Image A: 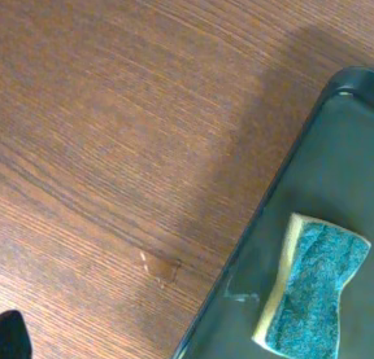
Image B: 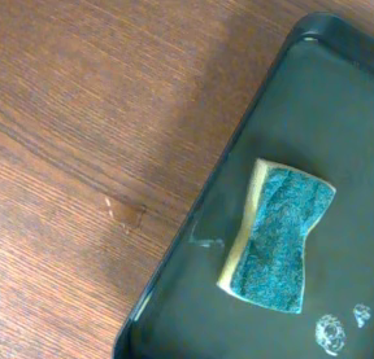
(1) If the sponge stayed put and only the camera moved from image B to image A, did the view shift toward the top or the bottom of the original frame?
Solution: the top
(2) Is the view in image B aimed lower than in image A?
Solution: yes
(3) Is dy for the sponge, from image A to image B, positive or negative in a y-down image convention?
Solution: negative
